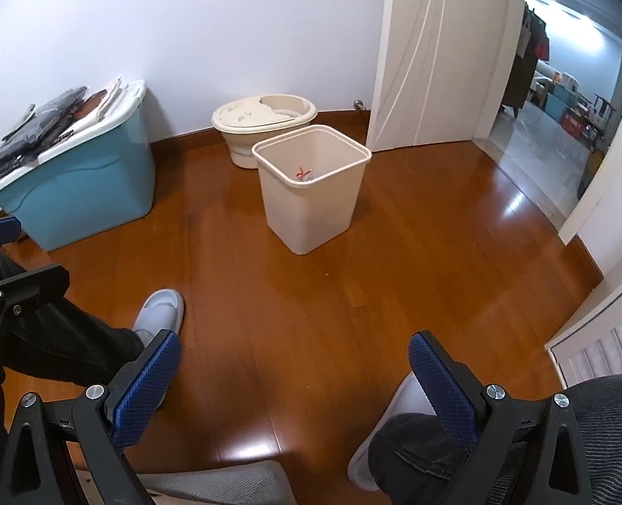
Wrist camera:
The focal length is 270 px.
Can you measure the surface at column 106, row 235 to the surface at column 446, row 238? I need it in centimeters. 114.6 cm
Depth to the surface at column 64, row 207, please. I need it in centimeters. 60.1 cm
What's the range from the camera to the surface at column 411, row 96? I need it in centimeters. 94.6 cm
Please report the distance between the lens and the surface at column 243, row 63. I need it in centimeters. 86.8 cm
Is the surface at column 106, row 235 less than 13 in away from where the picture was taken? no
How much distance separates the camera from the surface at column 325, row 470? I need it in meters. 0.422 m
